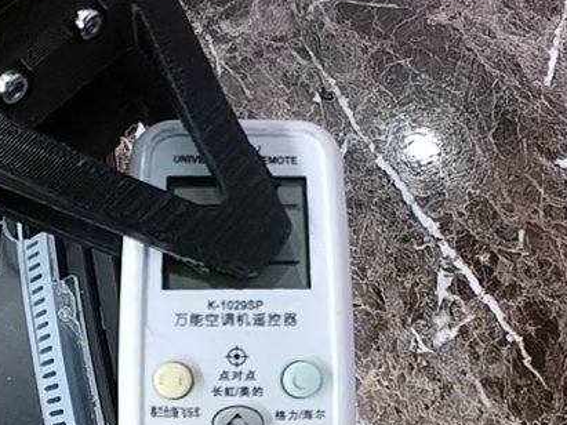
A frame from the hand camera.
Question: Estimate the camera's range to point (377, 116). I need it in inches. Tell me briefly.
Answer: It's roughly 12.1 inches from the lens.

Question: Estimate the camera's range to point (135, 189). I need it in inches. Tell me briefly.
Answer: It's roughly 3.4 inches from the lens.

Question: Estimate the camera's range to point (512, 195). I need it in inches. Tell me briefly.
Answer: It's roughly 10.4 inches from the lens.

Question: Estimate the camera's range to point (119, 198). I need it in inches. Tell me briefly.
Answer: It's roughly 3.4 inches from the lens.

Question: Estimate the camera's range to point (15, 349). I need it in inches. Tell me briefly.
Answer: It's roughly 14.3 inches from the lens.

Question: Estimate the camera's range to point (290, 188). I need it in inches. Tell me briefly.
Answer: It's roughly 4.0 inches from the lens.

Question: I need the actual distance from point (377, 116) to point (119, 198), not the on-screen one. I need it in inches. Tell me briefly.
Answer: Straight line: 9.7 inches.

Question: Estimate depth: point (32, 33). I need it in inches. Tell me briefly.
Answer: Point (32, 33) sits about 3.2 inches away.

